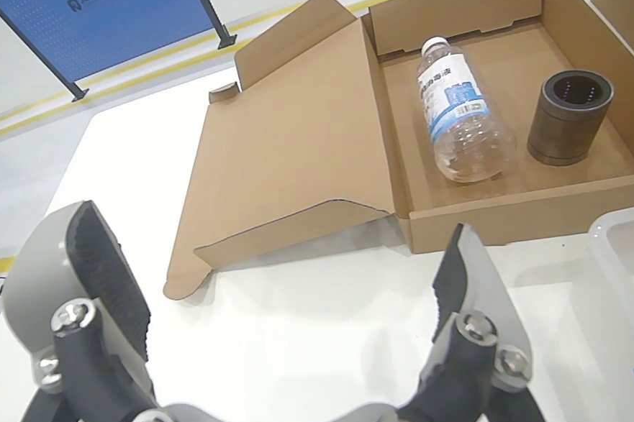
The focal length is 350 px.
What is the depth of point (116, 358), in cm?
8.3
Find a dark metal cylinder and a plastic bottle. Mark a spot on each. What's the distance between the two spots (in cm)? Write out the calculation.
Dark metal cylinder: at (573, 111), depth: about 25.8 cm
Plastic bottle: at (471, 142), depth: about 29.2 cm
Gap across the image: about 6.8 cm
Depth gap = 29.2 - 25.8 = 3.4 cm
Distance = sqrt(gap across the image^2 + depth gap^2) = sqrt(6.8^2 + 3.4^2) = 7.6 cm
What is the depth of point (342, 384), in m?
0.28
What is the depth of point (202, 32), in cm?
254.2
